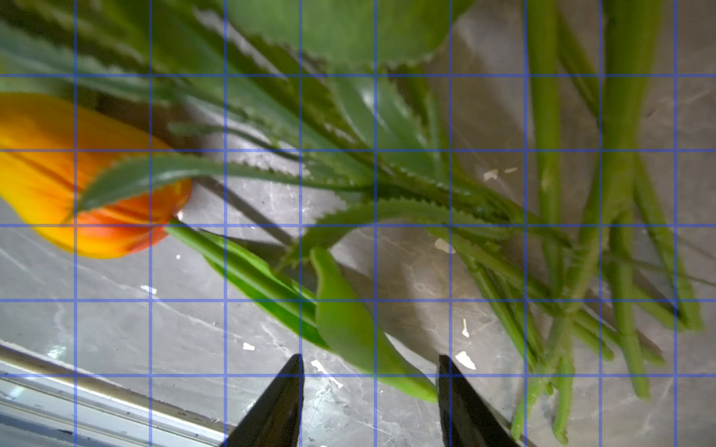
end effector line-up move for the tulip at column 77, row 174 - 2.5 inches left, 2.8 inches up
